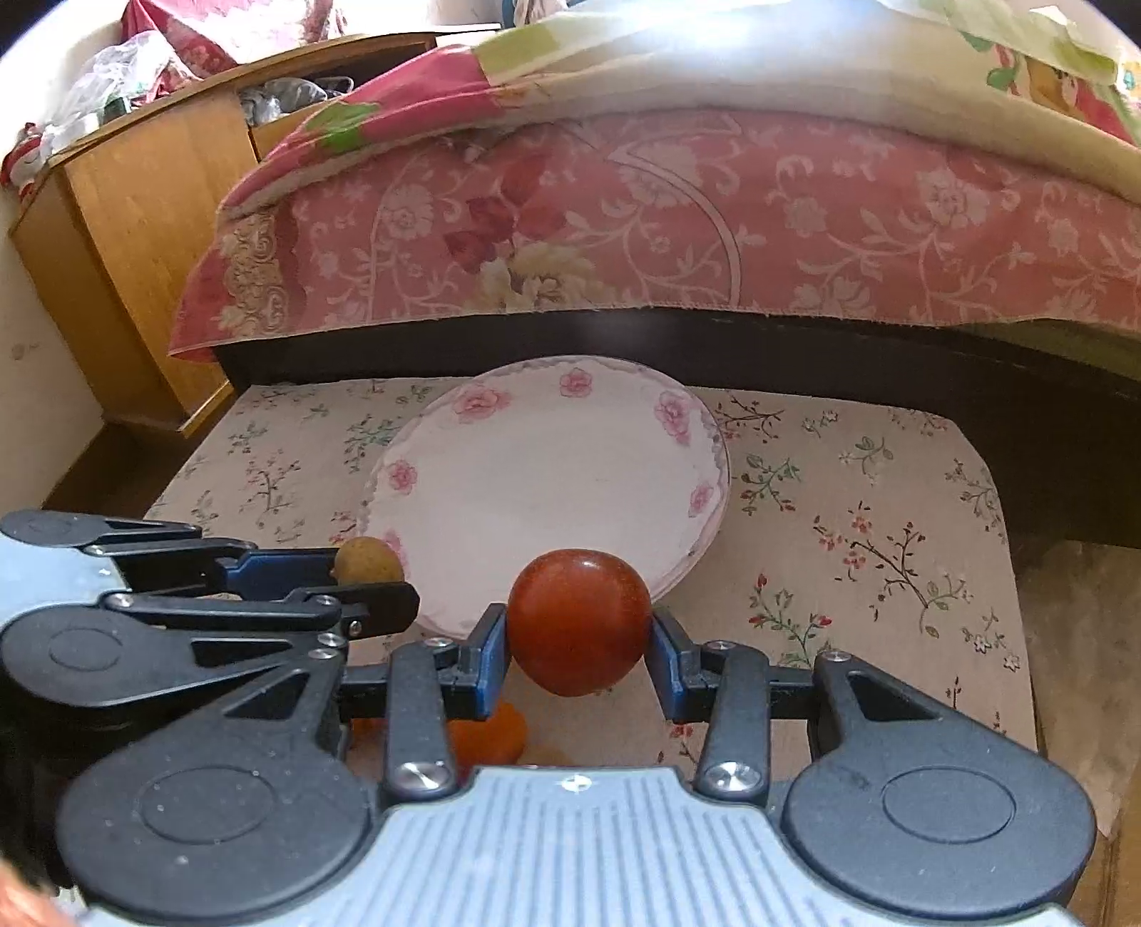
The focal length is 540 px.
**If this photo were printed across a two-page spread, which page would the brown fruit at pixel x=369, y=562 be on, right or left? Return JSON.**
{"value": "left"}

**If the camera's view of one object were obstructed by the other after lining them up, which would be getting obstructed, the brown fruit at pixel x=369, y=562 or the red tomato at pixel x=580, y=619? Return JSON.**
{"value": "the brown fruit"}

**If a wiper moved leftward across the whole photo, which would it pass later, the brown fruit at pixel x=369, y=562 or the red tomato at pixel x=580, y=619? Return JSON.**
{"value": "the brown fruit"}

